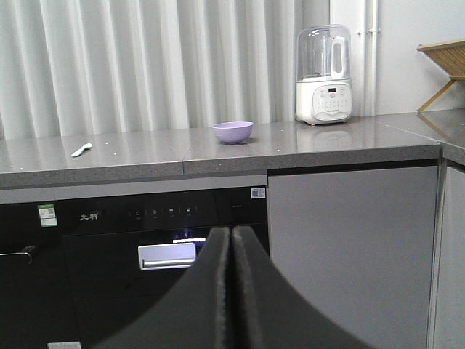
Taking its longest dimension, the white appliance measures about 0.36 m.
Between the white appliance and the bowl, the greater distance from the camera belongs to the white appliance.
